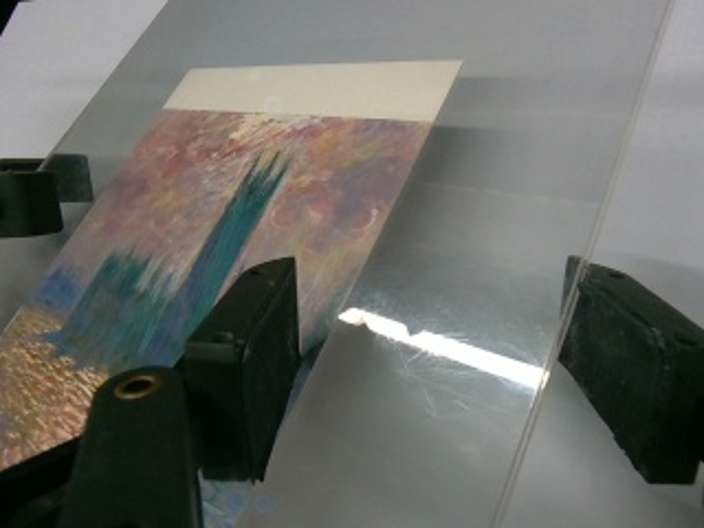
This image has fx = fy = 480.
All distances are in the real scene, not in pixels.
how far is it the spot at pixel (388, 201) to the spot at pixel (357, 203) Answer: Around 9 millimetres.
Estimate the depth separation of the spot at pixel (249, 243) relative to the spot at pixel (333, 410). Answer: Around 21 millimetres.
Is it the spot at pixel (1, 421) or the spot at pixel (339, 34) that's farther from the camera? Answer: The spot at pixel (339, 34).
